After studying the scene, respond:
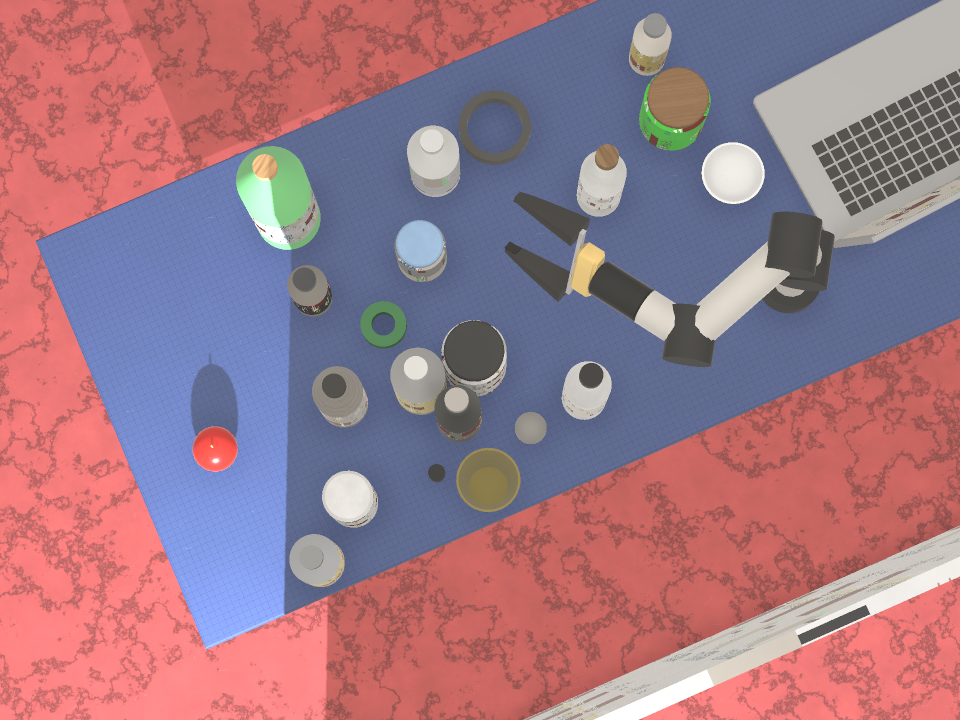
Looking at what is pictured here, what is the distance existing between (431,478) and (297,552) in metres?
0.22

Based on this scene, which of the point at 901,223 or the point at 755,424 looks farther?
the point at 755,424

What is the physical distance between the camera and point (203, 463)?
9.486 feet

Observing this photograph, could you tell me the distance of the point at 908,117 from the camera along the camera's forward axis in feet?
9.78

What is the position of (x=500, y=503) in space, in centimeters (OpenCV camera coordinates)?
(2.7, 18.9, 289.1)

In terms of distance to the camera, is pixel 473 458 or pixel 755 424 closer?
pixel 473 458

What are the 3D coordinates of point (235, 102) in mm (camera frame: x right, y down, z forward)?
(-422, -445, 3784)

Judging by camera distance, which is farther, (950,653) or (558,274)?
(950,653)

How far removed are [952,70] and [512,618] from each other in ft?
3.98

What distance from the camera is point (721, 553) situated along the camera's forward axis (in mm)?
3670

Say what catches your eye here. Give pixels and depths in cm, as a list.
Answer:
- can (350, 499): 280.5 cm
- bottle (586, 390): 275.3 cm

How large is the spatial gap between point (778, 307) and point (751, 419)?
79.2 cm

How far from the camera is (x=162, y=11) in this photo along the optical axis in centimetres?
380.7

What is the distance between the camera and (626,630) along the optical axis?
3.65 meters

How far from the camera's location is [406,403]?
9.343 ft

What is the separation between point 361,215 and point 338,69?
0.87 metres

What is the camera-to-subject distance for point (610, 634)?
3.65m

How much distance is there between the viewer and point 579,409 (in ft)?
9.31
